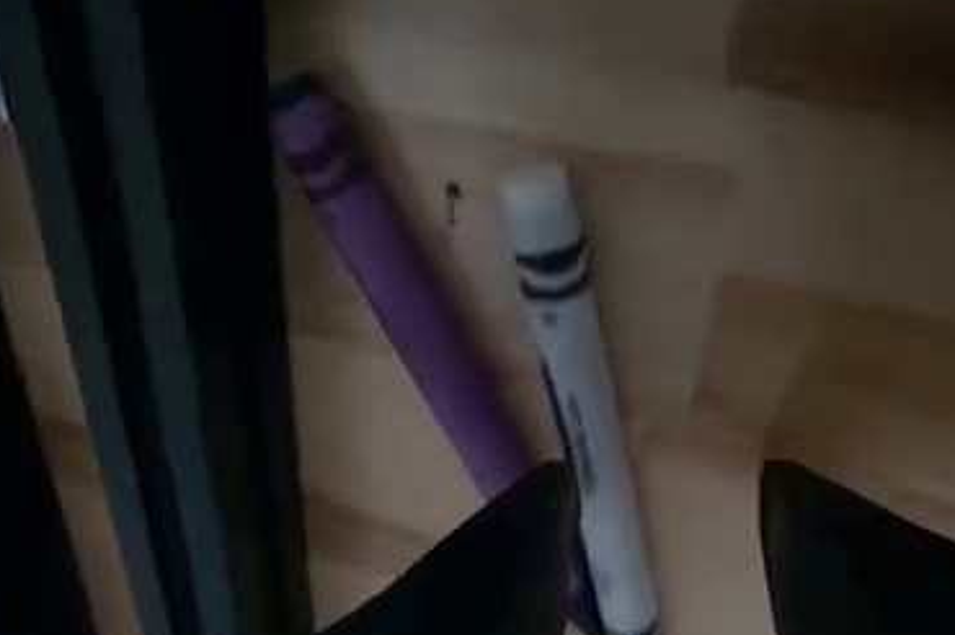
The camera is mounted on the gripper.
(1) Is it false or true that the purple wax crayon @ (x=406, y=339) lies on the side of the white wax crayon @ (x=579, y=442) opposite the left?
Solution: false
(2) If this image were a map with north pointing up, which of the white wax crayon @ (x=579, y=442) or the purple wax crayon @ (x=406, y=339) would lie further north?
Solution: the purple wax crayon
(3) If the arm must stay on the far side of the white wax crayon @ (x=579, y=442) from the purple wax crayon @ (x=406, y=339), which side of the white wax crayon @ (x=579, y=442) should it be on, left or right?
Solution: right
